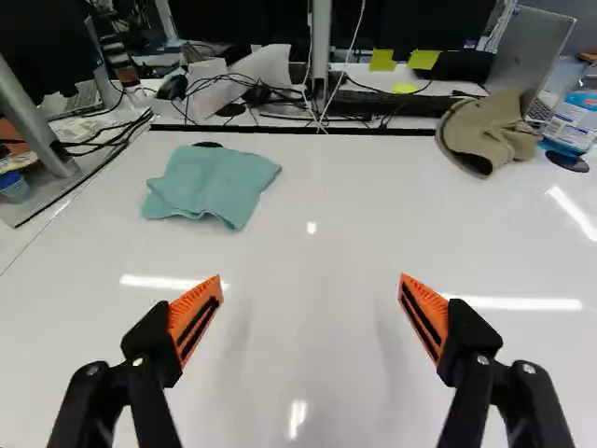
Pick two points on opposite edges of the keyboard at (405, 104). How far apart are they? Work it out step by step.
Physical span ≈ 32.3 cm
Edges: (331, 101), (450, 107)
Apparent span = √((450 − 331)² + (107 − 101)²) = 119 px
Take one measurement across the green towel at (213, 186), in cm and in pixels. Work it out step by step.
Physical span ≈ 18.9 cm
Edges: (152, 178), (260, 193)
Apparent span = √((260 − 152)² + (193 − 178)²) = 109 px
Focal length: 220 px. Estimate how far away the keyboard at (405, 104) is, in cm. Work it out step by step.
Distance from the camera = focal length × physical span ÷ apparent span = 220 × 32.3 ÷ 119 = 59.7 cm
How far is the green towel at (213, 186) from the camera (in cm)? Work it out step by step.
Distance from the camera = focal length × physical span ÷ apparent span = 220 × 18.9 ÷ 109 = 38.1 cm
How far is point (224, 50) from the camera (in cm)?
63.1
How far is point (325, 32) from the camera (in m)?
0.470
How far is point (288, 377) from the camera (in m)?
0.221
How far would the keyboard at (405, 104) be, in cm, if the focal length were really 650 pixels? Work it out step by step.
Distance from the camera = focal length × physical span ÷ apparent span = 650 × 32.3 ÷ 119 = 176.4 cm
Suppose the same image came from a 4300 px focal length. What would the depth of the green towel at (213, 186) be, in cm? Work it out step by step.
Distance from the camera = focal length × physical span ÷ apparent span = 4300 × 18.9 ÷ 109 = 745.6 cm
